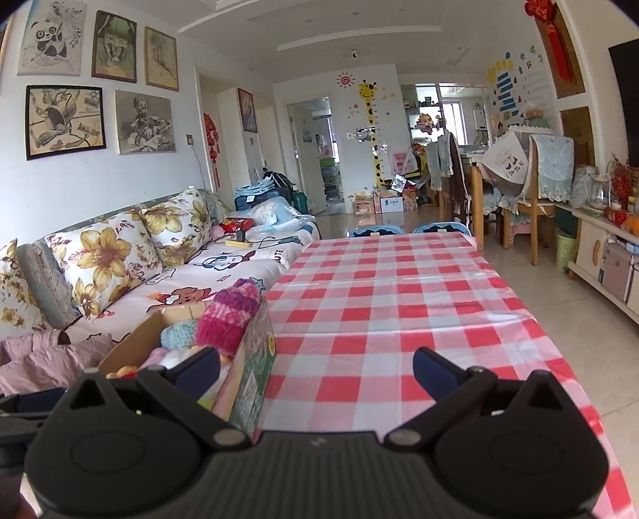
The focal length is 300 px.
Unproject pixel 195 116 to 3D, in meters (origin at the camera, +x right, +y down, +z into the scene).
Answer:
(-0.993, -1.328, 2.001)

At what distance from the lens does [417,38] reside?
2448mm

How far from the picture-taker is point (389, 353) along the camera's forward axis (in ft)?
1.387

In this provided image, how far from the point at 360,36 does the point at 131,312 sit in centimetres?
329.0

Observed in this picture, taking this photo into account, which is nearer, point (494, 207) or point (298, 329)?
point (298, 329)

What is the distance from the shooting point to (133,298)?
1.012m

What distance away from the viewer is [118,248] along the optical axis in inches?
39.88

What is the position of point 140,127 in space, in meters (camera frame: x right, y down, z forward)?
(-1.100, -0.942, 1.422)

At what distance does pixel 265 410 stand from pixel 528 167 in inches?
75.91

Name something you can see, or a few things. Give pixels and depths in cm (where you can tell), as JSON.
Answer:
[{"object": "low cabinet", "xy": [607, 255]}, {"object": "hat", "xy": [229, 315], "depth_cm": 34.2}, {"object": "box", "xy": [251, 370], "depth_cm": 33.3}, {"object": "red-and-white checked table", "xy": [399, 303], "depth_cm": 56.6}]

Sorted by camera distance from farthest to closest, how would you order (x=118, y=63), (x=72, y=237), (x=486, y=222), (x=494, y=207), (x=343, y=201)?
1. (x=343, y=201)
2. (x=486, y=222)
3. (x=494, y=207)
4. (x=118, y=63)
5. (x=72, y=237)

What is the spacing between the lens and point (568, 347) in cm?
87.3

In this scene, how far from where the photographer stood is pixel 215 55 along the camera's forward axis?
217.2 cm

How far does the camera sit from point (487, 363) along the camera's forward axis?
35.2cm

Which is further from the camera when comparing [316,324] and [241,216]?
[241,216]

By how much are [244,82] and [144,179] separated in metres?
2.138

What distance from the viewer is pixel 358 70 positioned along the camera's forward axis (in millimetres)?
3485

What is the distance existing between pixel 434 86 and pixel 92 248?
5130 millimetres
